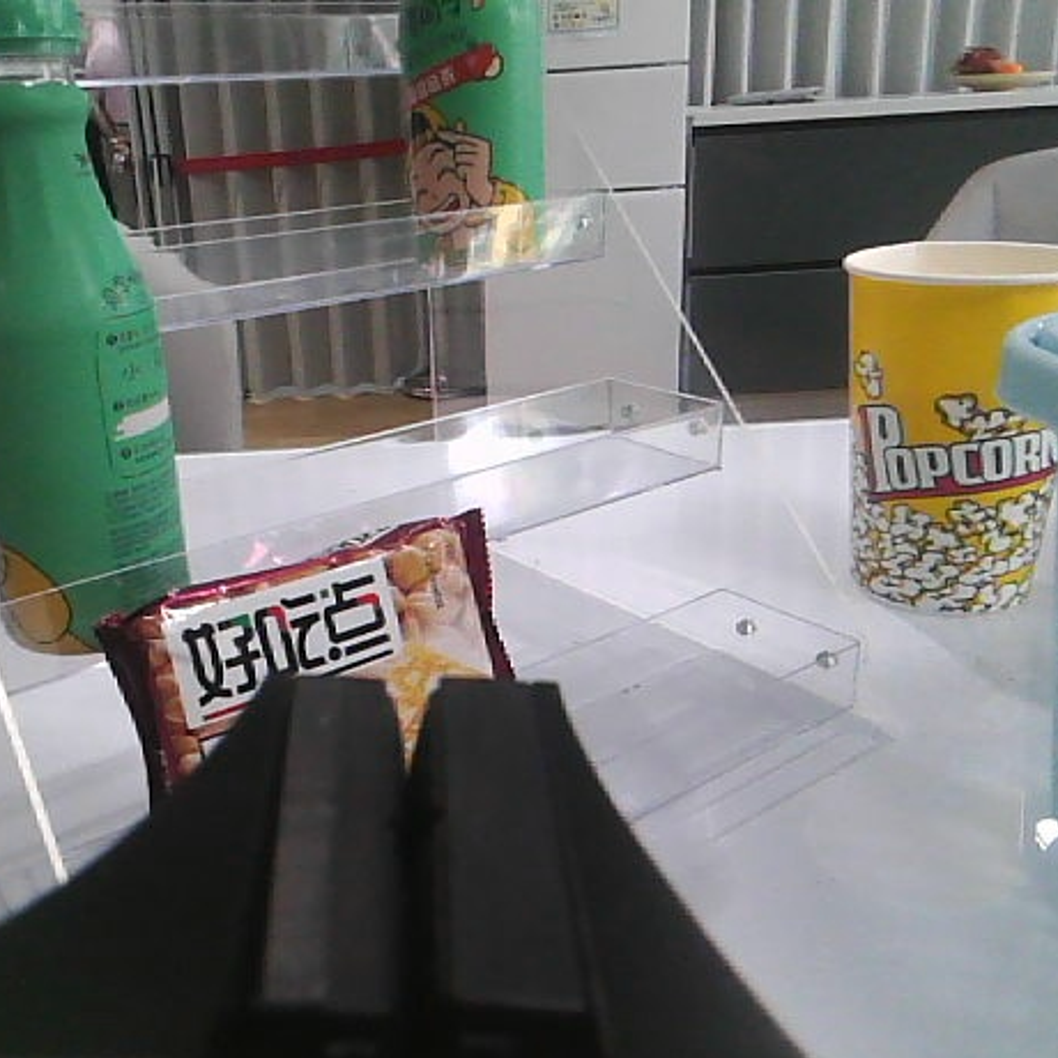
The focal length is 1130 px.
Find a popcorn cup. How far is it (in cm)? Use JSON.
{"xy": [964, 426], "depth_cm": 54.4}
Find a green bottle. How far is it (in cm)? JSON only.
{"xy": [54, 343], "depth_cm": 34.4}
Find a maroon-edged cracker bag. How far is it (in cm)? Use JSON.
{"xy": [318, 633], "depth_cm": 36.8}
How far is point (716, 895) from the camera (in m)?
0.398
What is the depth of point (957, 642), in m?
0.562
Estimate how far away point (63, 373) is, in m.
0.348
